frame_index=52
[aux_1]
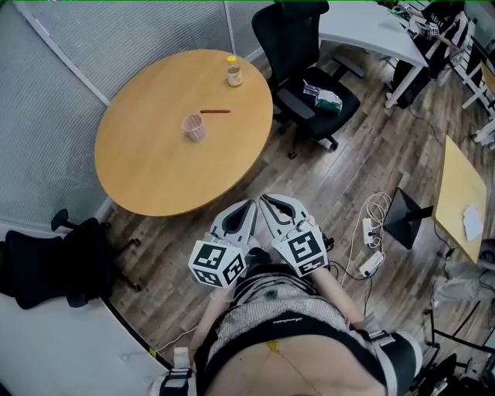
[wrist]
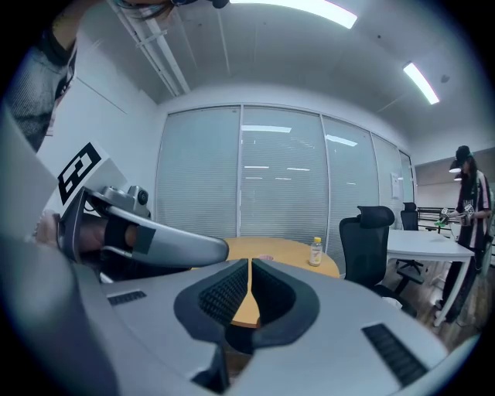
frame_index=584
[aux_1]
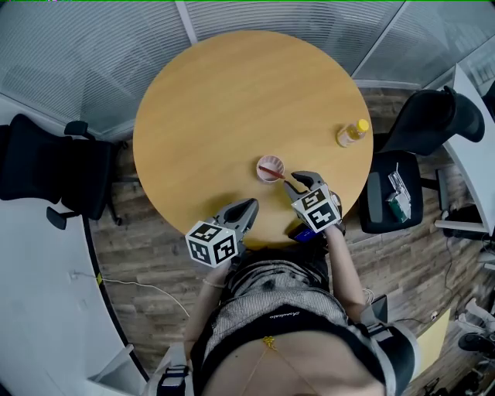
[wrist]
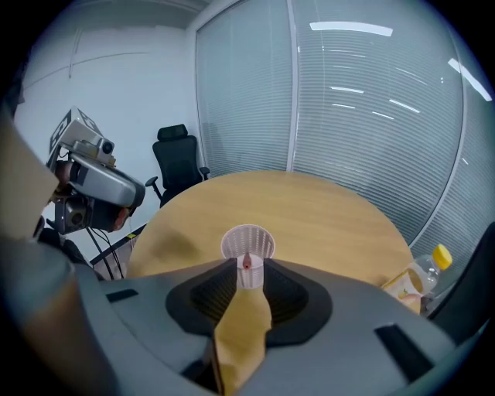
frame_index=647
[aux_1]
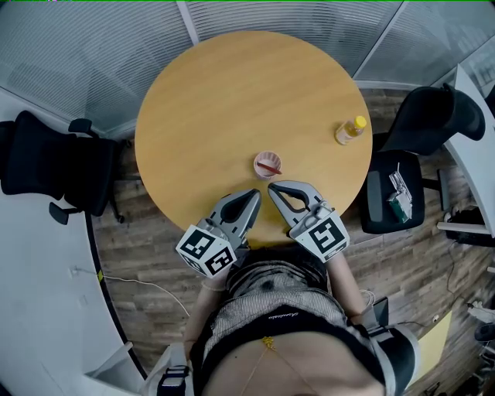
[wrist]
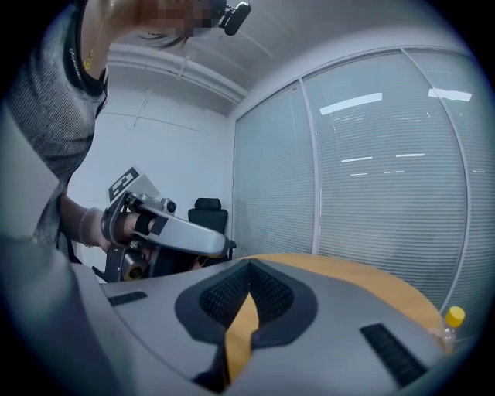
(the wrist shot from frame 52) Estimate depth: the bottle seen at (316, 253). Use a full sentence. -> The distance from the camera to the bottle seen at (316, 253) is 1.9 feet.
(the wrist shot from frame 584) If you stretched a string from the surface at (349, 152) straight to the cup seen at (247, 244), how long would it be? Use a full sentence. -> The direct distance between the surface at (349, 152) and the cup seen at (247, 244) works out to 2.5 feet.
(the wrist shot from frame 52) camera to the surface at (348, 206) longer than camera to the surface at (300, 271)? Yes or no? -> Yes
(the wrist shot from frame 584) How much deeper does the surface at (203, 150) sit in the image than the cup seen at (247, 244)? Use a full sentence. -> Behind the cup seen at (247, 244), at a greater camera distance, sits the surface at (203, 150), by 3.5 feet.
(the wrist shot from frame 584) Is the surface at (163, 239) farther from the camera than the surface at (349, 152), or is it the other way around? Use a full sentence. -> When the surface at (163, 239) and the surface at (349, 152) are compared by camera distance, the farther is the surface at (349, 152).
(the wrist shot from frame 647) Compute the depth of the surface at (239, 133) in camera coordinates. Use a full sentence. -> The surface at (239, 133) appears at a camera distance of 5.2 feet.
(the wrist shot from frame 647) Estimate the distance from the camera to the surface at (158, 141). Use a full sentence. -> The surface at (158, 141) appears at a camera distance of 3.7 feet.
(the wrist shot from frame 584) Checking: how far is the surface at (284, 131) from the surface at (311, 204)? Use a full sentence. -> The actual distance between the surface at (284, 131) and the surface at (311, 204) is close to 1.8 feet.
